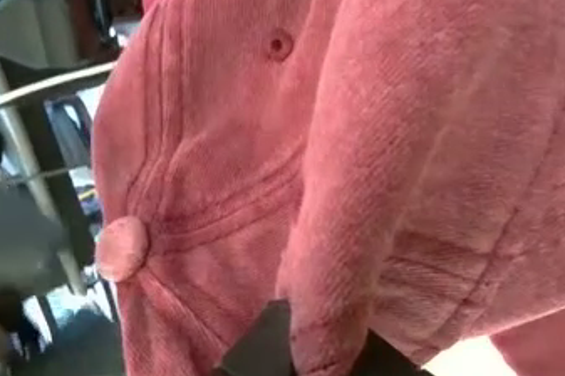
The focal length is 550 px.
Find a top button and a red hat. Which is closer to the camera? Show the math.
Top button: pixel (123, 237), depth ≈ 14.3 cm
Red hat: pixel (376, 202), depth ≈ 9.0 cm
Depths: 9.0 < 14.3
Closer to the camera: red hat
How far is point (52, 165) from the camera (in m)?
0.878
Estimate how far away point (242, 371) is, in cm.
7.1
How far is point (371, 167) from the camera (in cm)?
9.1
